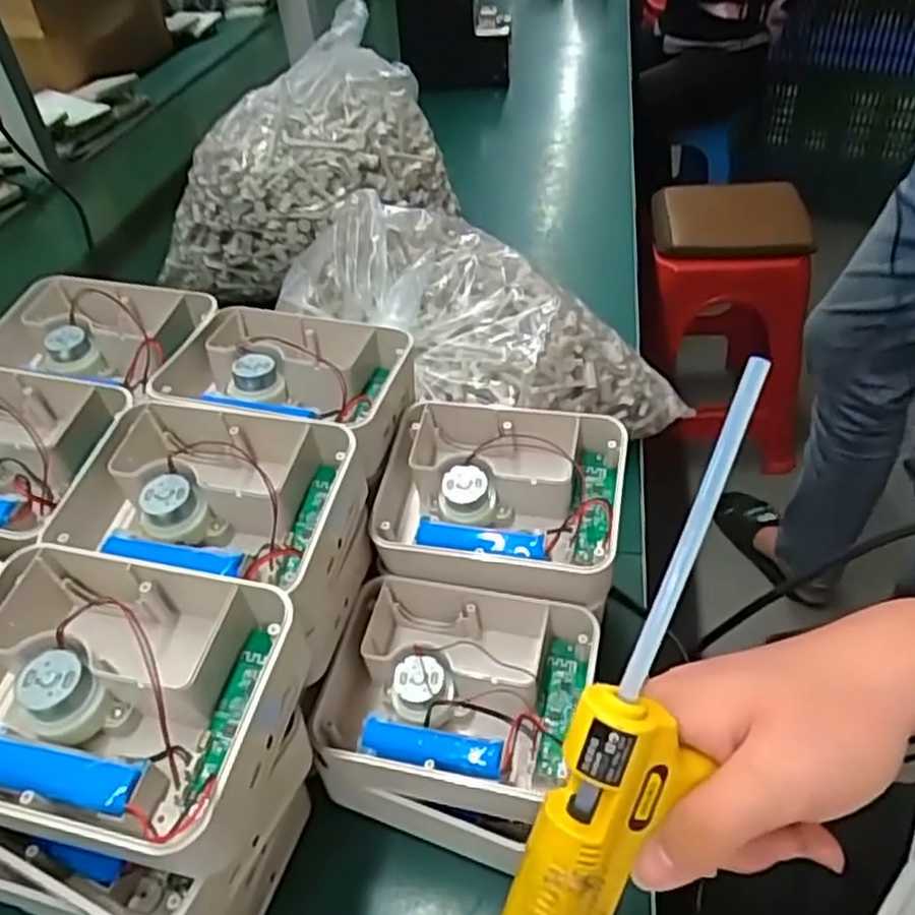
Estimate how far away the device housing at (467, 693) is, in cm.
37.9
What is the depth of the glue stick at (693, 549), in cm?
27.9
